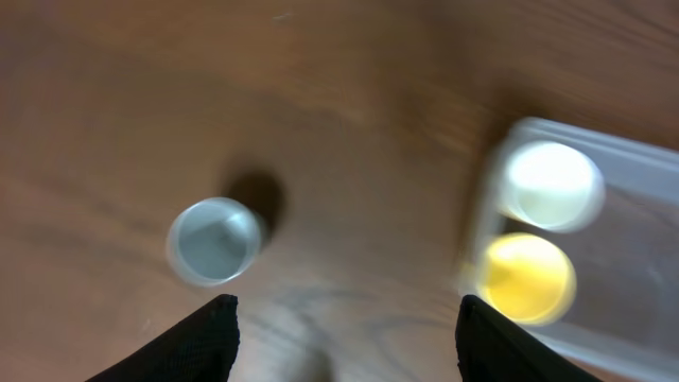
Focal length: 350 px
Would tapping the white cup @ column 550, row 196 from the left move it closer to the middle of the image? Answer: No
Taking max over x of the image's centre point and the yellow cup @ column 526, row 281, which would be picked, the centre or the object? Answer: The object
